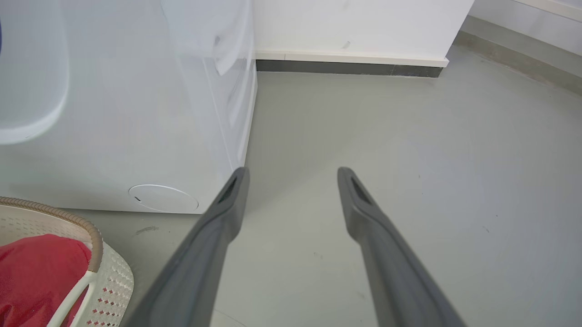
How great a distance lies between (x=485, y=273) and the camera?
0.426 metres

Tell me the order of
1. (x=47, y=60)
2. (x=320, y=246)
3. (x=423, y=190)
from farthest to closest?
(x=423, y=190)
(x=320, y=246)
(x=47, y=60)

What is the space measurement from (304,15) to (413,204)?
0.649 meters

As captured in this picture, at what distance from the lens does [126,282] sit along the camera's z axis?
1.136 feet

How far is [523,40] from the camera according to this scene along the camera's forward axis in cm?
103.3

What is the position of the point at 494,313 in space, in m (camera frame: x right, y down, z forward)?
(0.367, 0.274, 0.381)

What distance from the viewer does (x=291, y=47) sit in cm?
79.7

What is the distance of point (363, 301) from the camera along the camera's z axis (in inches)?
15.41

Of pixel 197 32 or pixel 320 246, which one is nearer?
pixel 197 32

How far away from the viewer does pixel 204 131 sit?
273 mm

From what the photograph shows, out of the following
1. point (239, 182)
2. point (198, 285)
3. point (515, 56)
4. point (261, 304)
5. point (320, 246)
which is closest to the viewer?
point (198, 285)

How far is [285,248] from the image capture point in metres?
0.447

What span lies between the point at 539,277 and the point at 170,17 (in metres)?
0.732

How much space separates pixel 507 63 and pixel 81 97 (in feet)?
4.798

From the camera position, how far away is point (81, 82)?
8.28 inches

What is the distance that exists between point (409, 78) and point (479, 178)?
0.462m

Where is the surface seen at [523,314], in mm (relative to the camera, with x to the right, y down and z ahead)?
(423, 280, 379)

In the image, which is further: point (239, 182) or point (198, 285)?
point (239, 182)

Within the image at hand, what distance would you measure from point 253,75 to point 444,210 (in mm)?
637

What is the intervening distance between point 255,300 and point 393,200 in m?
0.364

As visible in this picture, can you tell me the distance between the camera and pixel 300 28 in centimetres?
74.8

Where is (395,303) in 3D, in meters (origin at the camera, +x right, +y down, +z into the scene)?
(0.029, 0.039, 0.060)

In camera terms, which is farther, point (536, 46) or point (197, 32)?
point (536, 46)
